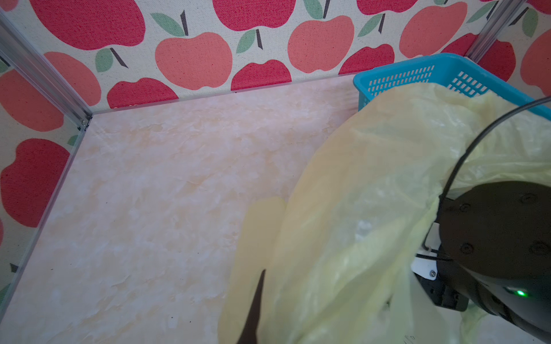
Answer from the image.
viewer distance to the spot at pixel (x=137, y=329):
264 mm.
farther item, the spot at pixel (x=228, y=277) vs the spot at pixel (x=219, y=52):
The spot at pixel (x=219, y=52).
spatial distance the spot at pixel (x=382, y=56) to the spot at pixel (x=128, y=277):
799 mm.
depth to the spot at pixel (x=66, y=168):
456 mm.
